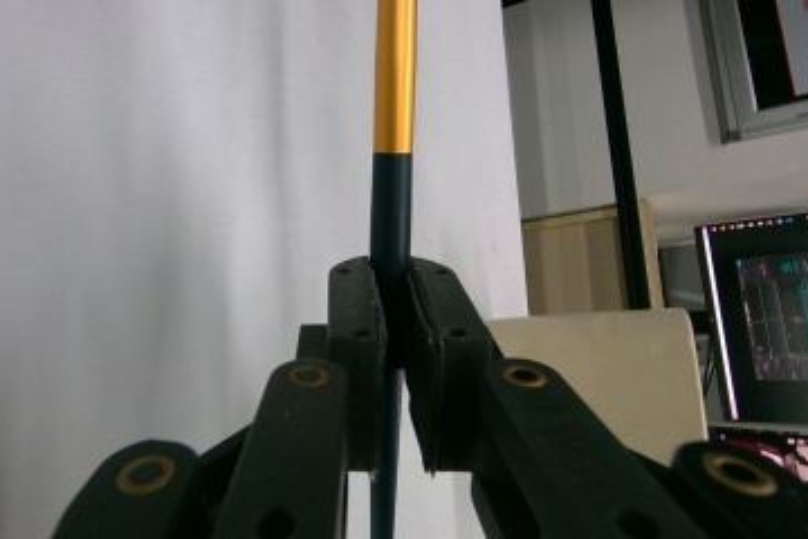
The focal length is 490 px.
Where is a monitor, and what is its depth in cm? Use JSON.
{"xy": [759, 252], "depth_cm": 146.4}
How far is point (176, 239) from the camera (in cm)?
11.5
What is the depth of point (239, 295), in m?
0.130
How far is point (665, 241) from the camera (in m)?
1.758
